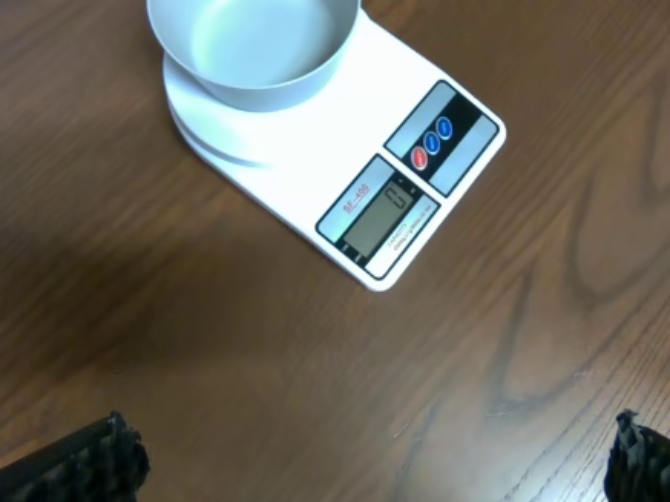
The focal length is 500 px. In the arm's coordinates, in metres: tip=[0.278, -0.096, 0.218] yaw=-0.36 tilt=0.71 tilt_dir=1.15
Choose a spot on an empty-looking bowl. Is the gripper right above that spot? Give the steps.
Empty-looking bowl: at (253, 56)
Going straight down, the gripper lands at: (360, 420)
Offset right in the picture ≈ -0.074 m
Offset up in the picture ≈ 0.228 m
Picture right, in the arm's axes = (cos(yaw), sin(yaw)) = (cos(-0.36), sin(-0.36)) = (0.936, -0.352)
Picture up, in the arm's axes = (-sin(yaw), cos(yaw)) = (0.352, 0.936)
Move = offset right * picture right + offset up * picture up = -0.074 * (0.936, -0.352) + 0.228 * (0.352, 0.936) = (0.011, 0.239) m
New position = tip + move = (0.278, -0.096) + (0.011, 0.239) = (0.289, 0.143) m
Distance to move = sqrt(0.011^2 + 0.239^2) = 0.239 m
Lined up (within 0.02 m)? 0.239 >= 0.02, so no
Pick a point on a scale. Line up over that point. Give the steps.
Scale: at (391, 194)
Going straight down, the gripper lands at: (360, 420)
Offset right in the picture ≈ 0.019 m
Offset up in the picture ≈ 0.144 m
Picture right, in the arm's axes = (cos(yaw), sin(yaw)) = (cos(-0.36), sin(-0.36)) = (0.936, -0.352)
Picture up, in the arm's axes = (-sin(yaw), cos(yaw)) = (0.352, 0.936)
Move = offset right * picture right + offset up * picture up = 0.019 * (0.936, -0.352) + 0.144 * (0.352, 0.936) = (0.068, 0.128) m
New position = tip + move = (0.278, -0.096) + (0.068, 0.128) = (0.346, 0.032) m
Distance to move = sqrt(0.068^2 + 0.128^2) = 0.145 m
Lined up before the move (within 0.02 m)? 0.145 >= 0.02, so no
